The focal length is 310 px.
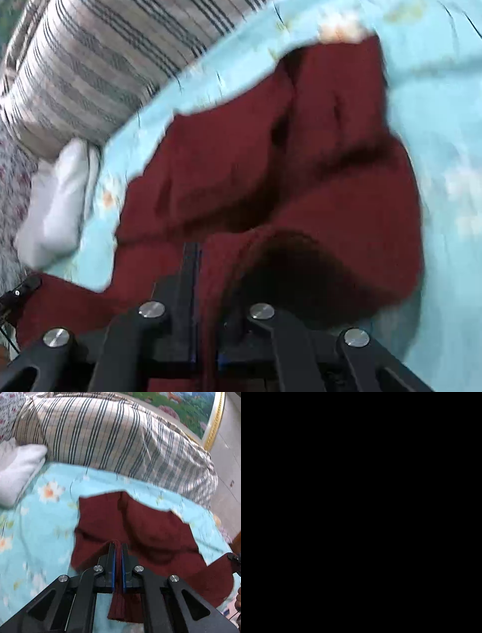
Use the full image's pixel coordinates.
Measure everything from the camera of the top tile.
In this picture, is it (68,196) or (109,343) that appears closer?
(109,343)

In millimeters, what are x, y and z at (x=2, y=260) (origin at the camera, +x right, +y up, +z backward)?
(-631, -193, -631)

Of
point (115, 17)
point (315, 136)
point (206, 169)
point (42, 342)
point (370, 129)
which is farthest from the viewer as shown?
point (115, 17)

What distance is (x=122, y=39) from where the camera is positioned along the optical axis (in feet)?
1.75

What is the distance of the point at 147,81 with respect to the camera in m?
0.62

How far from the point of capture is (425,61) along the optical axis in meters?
0.23

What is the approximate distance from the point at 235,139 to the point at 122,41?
383mm

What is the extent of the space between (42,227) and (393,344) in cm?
77.9

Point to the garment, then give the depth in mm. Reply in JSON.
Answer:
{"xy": [282, 162], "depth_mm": 299}

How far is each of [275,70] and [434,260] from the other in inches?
12.46

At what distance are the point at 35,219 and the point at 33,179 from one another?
0.16 m

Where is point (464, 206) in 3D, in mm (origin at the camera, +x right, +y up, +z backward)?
(145, -10, -159)

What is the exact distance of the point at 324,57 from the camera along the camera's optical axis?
337mm

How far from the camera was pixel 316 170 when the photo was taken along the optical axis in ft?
0.86

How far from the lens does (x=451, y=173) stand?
0.18 metres

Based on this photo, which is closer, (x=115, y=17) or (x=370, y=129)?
(x=370, y=129)

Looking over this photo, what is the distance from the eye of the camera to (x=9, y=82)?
2.393 feet

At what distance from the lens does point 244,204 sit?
301 millimetres
